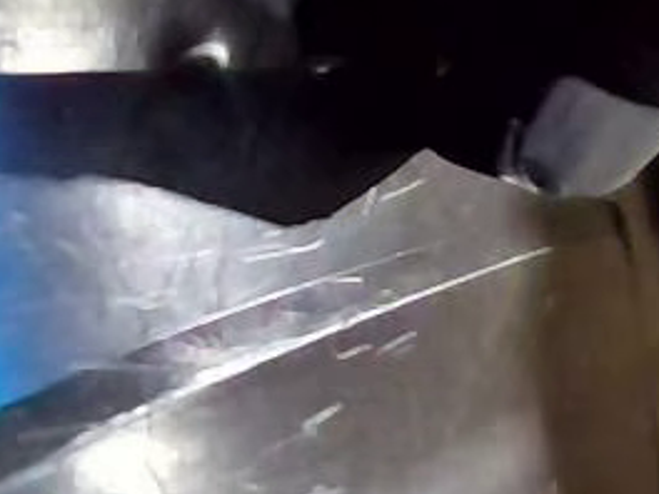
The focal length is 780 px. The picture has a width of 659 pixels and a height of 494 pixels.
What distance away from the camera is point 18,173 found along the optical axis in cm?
7.4

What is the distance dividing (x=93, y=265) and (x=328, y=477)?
0.04 metres

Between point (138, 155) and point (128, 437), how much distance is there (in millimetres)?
30

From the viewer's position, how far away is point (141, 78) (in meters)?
0.08

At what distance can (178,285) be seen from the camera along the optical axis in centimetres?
8.5

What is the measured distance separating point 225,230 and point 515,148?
0.105 feet

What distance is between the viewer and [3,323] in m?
0.07

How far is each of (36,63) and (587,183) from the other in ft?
0.18

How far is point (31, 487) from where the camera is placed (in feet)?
0.23

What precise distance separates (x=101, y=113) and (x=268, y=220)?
0.02 metres

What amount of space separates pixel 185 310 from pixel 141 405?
0.01 metres

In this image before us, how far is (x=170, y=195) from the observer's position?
0.278 ft

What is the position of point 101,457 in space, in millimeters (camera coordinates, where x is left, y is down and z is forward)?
(23, 22, 77)

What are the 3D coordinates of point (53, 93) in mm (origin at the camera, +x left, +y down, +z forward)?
(28, -16, 76)

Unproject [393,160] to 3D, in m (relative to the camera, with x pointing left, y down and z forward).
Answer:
(-0.008, -0.011, 0.106)

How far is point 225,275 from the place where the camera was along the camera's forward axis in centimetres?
9.0

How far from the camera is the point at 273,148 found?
0.305 feet

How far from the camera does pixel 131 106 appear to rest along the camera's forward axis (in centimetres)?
8.2
